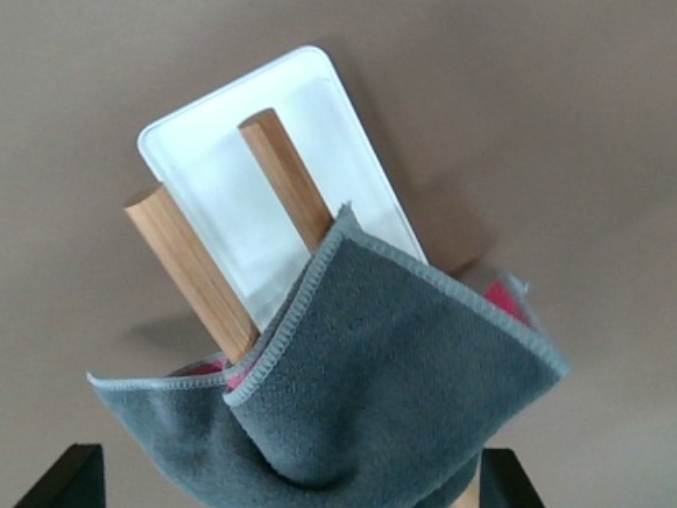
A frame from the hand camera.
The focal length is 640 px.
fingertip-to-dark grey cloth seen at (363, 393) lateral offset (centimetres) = 2.1 right
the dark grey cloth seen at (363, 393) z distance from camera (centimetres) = 24.9
